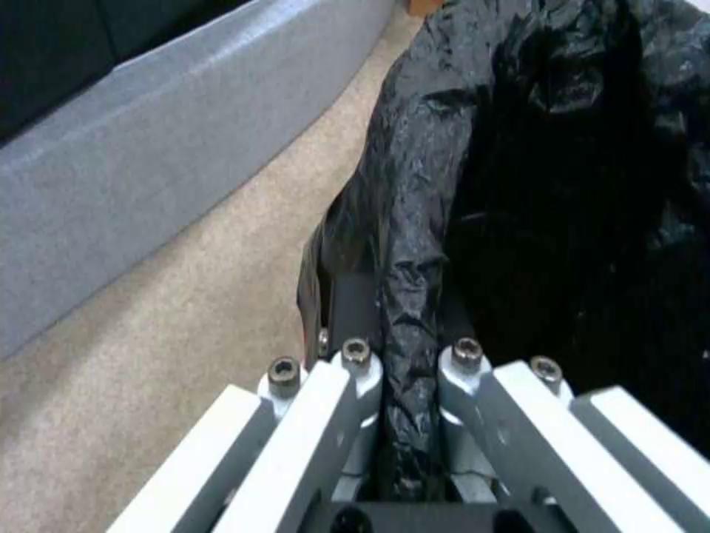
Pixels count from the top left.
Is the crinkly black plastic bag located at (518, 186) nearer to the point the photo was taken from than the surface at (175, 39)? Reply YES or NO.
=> YES.
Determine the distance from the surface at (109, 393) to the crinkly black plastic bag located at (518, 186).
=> Approx. 17.9 inches.
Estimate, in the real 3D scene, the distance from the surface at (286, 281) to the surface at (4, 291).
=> Approx. 11.8 inches.
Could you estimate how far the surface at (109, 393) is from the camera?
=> Approx. 16.2 inches.
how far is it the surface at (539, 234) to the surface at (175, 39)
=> Approx. 15.7 inches.
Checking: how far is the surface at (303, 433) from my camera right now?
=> Approx. 2.9 inches.
